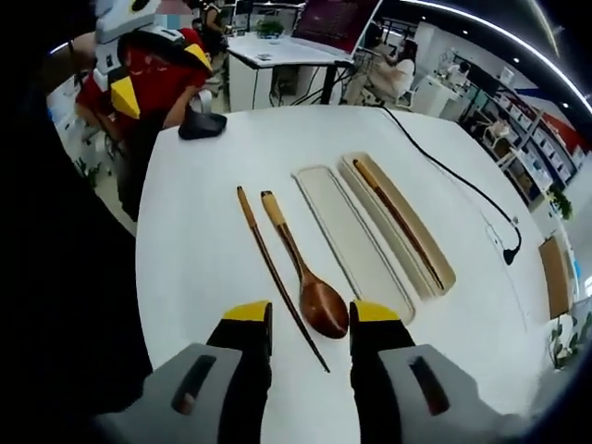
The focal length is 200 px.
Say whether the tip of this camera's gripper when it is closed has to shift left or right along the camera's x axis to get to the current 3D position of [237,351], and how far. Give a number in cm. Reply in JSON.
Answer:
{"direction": "left", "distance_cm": 3.8}

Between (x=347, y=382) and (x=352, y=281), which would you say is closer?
(x=347, y=382)

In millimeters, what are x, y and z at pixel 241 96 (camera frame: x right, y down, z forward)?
(-630, -1189, 1596)

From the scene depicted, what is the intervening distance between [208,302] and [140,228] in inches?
5.54

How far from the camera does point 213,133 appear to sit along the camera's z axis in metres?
0.302

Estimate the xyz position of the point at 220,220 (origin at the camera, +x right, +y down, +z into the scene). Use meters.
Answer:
(-0.099, 0.004, 0.214)

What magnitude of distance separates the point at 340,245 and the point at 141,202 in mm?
280

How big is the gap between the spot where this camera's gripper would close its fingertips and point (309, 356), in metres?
0.076

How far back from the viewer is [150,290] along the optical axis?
150 mm

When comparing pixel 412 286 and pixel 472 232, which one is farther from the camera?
pixel 472 232

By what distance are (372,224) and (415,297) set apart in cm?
10.9

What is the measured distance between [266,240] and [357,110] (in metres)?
0.435

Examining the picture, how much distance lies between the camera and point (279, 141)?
31.7 centimetres

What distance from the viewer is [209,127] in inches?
11.69

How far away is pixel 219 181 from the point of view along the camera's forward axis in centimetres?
24.8

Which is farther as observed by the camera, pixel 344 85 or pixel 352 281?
pixel 344 85

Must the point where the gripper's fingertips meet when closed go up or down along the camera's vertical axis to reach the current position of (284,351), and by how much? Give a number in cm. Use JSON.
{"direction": "down", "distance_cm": 6.7}

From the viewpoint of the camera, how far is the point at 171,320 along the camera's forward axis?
140mm

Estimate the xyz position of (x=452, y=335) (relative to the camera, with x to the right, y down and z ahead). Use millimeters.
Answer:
(190, 153, 164)

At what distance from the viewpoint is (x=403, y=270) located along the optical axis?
8.29 inches

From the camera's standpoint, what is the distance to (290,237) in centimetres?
21.1

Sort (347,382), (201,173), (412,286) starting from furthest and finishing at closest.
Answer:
(201,173) → (412,286) → (347,382)

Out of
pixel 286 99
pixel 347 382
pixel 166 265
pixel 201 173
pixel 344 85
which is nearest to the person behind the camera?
pixel 347 382

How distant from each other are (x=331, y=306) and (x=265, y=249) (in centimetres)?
9.0

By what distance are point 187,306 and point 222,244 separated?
7.8 centimetres

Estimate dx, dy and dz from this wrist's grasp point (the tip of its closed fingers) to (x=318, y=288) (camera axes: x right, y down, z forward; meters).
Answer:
(0.001, 0.010, 0.046)

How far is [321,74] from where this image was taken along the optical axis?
62.90 inches
